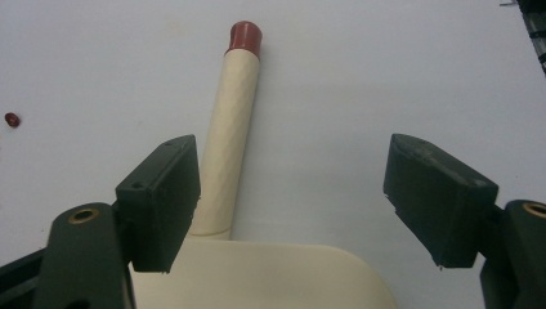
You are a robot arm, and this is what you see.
In reality, the brush handle is 21 millimeters wide.
